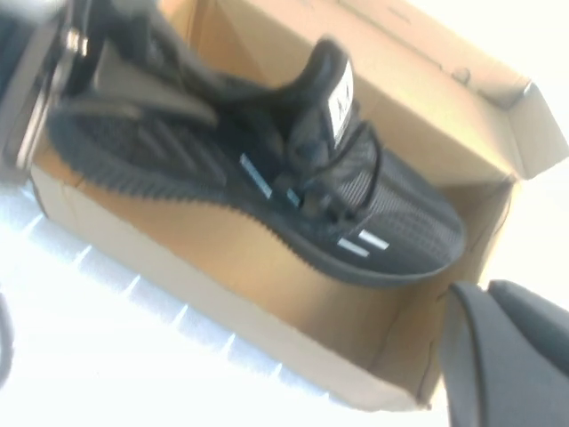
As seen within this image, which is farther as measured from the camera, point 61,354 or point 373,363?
point 373,363

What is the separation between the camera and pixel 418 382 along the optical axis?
0.38 meters

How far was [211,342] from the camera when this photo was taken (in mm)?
455

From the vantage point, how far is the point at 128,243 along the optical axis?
38.8 centimetres

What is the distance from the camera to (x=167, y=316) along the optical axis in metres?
0.45

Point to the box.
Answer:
[204,294]

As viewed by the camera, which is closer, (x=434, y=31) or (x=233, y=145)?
(x=233, y=145)

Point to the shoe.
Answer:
(293,188)

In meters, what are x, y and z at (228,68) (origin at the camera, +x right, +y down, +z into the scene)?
(-0.046, -0.141, 0.501)

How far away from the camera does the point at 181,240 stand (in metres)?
0.48

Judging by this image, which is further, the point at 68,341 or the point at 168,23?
the point at 68,341

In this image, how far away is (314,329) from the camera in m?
0.48

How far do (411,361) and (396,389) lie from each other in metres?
0.07

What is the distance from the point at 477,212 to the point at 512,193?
48 millimetres

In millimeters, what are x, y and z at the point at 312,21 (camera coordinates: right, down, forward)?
(31, -174, 472)

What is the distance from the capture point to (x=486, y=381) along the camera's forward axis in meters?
0.08

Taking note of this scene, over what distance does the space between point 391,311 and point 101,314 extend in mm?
258

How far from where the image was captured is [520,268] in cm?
55.7

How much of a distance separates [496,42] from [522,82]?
0.05m
